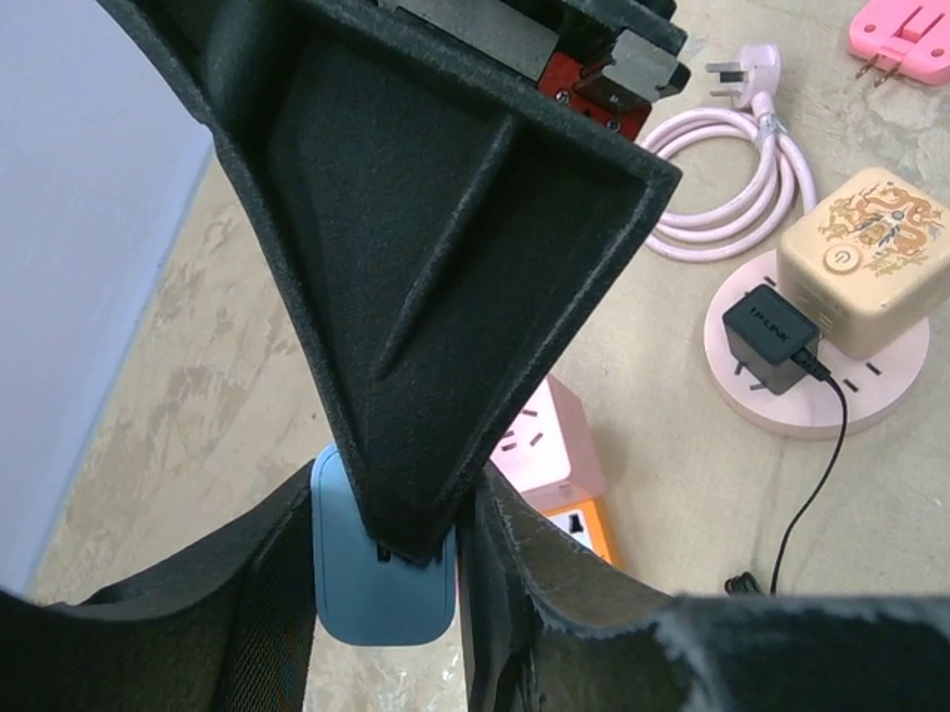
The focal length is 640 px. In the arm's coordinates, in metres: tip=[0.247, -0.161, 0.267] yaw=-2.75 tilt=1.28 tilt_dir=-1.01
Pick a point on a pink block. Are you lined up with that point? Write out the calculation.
Pink block: pixel (545, 460)
Where the gripper would land, going straight down: (643, 557)
Gap right in the picture ≈ -0.021 m
Gap up in the picture ≈ 0.038 m
Picture right, in the arm's axes = (cos(yaw), sin(yaw)) = (cos(-2.75), sin(-2.75)) = (-0.924, -0.382)
Picture up, in the arm's axes = (-sin(yaw), cos(yaw)) = (0.382, -0.924)
Move = gap right · picture right + gap up · picture up = -0.021 · (-0.924, -0.382) + 0.038 · (0.382, -0.924) = (0.034, -0.027) m
Goal = tip + move = (0.247, -0.161) + (0.034, -0.027) = (0.281, -0.188) m
Distance to move = √(0.034² + (-0.027)²) = 0.043 m
Lined up (within 0.02 m)? 0.043 ≥ 0.02, so no
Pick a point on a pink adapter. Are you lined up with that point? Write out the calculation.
Pink adapter: pixel (918, 37)
Where the gripper would land, going straight down: (643, 557)
Gap right in the picture ≈ 0.190 m
Gap up in the picture ≈ 0.271 m
Picture right, in the arm's axes = (cos(yaw), sin(yaw)) = (cos(-2.75), sin(-2.75)) = (-0.924, -0.382)
Picture up, in the arm's axes = (-sin(yaw), cos(yaw)) = (0.382, -0.924)
Move = gap right · picture right + gap up · picture up = 0.190 · (-0.924, -0.382) + 0.271 · (0.382, -0.924) = (-0.072, -0.323) m
Goal = tip + move = (0.247, -0.161) + (-0.072, -0.323) = (0.175, -0.484) m
Distance to move = √((-0.072)² + (-0.323)²) = 0.331 m
Lined up (within 0.02 m)? 0.331 ≥ 0.02, so no
